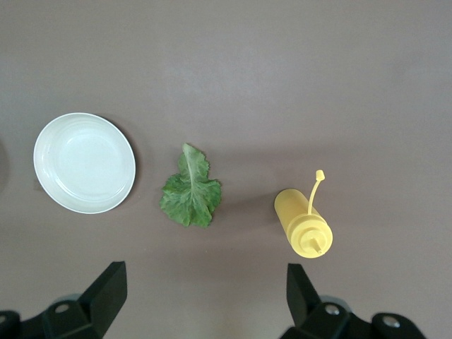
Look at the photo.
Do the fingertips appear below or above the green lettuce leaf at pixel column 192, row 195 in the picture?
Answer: In the picture, the fingertips are below the green lettuce leaf at pixel column 192, row 195.
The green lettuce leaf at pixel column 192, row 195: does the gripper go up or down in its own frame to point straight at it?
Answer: It's down.
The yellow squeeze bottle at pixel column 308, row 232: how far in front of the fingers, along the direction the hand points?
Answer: Around 217mm to go.
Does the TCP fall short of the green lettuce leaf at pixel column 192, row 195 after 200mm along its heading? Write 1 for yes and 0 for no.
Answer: 1
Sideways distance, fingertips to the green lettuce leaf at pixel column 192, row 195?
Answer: Just about 55mm left.
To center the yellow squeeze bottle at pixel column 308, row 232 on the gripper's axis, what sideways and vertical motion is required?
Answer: It's 127mm right and 54mm down.
